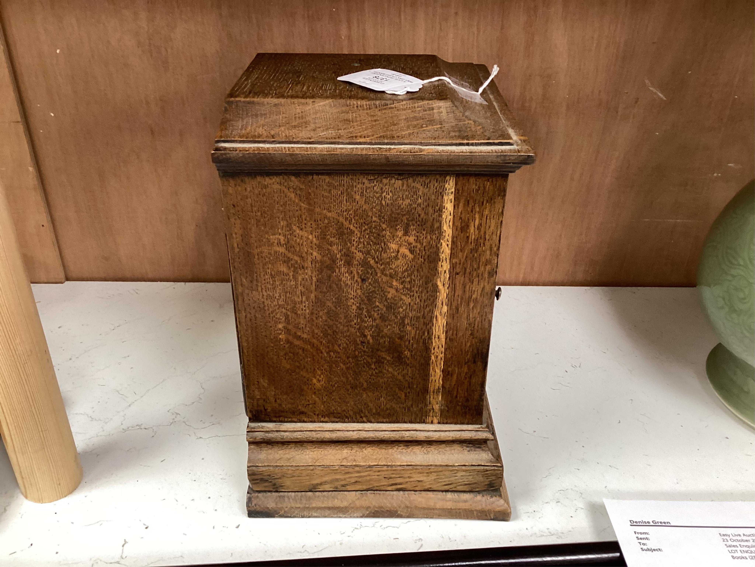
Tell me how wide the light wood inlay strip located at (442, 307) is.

About 0.3 in.

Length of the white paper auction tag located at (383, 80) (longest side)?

About 2.0 in.

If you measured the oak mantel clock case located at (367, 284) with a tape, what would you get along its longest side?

About 10.7 in.

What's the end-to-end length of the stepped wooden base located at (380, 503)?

About 6.6 in.

